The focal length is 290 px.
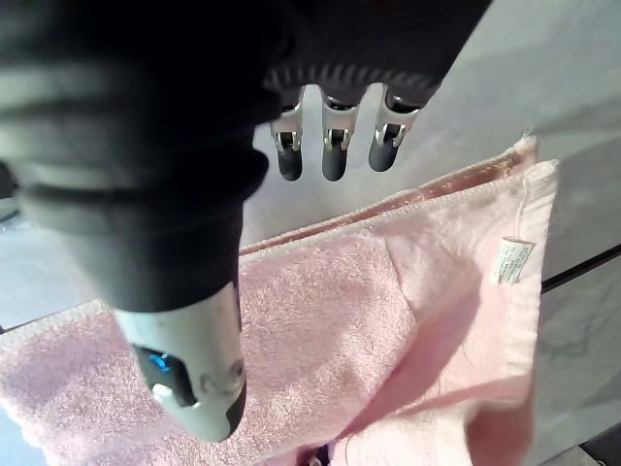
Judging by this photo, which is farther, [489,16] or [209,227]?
[489,16]

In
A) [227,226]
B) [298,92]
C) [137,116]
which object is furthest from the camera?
[298,92]

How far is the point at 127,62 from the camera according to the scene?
3.6 centimetres

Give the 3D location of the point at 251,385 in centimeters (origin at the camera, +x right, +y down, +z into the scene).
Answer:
(-3.6, 9.9, 20.3)

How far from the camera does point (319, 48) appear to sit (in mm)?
54

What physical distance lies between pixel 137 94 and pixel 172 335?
0.145 feet

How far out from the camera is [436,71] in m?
0.069

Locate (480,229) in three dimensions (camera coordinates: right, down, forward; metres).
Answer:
(0.125, -0.010, 0.204)

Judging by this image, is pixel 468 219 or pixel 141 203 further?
pixel 468 219

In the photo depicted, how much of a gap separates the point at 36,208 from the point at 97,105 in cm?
2.2

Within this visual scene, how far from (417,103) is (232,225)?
9.8cm

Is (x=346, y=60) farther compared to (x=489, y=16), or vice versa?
(x=489, y=16)

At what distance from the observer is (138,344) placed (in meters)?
0.060

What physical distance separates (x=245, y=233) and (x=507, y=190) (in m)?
0.184

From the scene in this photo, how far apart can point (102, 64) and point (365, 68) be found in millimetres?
49

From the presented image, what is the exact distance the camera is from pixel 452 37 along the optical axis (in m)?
0.060

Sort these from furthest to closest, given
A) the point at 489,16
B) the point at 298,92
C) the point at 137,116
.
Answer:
the point at 489,16 → the point at 298,92 → the point at 137,116

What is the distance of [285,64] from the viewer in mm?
54

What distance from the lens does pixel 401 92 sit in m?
0.107

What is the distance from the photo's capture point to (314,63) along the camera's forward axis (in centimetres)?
5.7

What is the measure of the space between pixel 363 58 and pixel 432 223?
161mm

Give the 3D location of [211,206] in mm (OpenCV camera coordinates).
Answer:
(-17, -7, 53)

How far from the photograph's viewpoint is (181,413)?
6.8 cm
